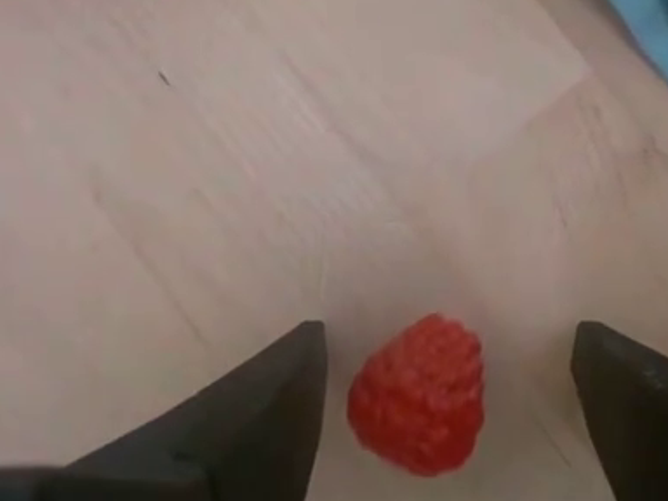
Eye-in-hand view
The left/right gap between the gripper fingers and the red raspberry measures 9 mm to the left.
